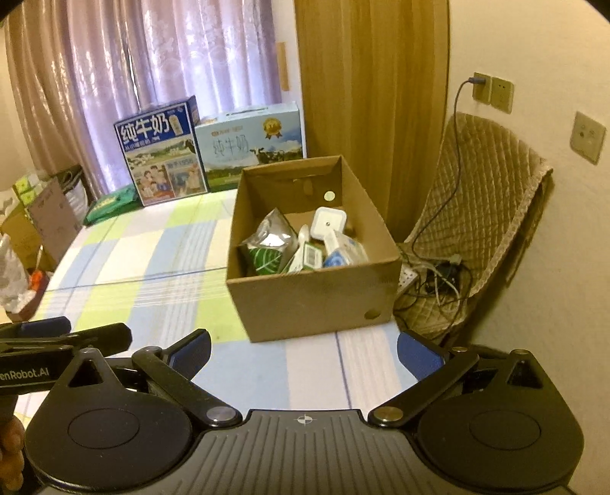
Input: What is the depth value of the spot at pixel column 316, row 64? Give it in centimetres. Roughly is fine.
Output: 68 centimetres.
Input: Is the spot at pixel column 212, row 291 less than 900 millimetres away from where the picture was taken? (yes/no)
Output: Yes.
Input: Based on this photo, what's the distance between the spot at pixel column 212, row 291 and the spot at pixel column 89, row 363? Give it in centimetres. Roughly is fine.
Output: 44 centimetres.
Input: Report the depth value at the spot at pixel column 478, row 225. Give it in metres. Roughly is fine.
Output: 0.69 metres.
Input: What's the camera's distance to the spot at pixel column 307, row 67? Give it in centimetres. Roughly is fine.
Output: 68 centimetres.
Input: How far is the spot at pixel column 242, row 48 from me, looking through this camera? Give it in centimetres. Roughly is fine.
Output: 118 centimetres.
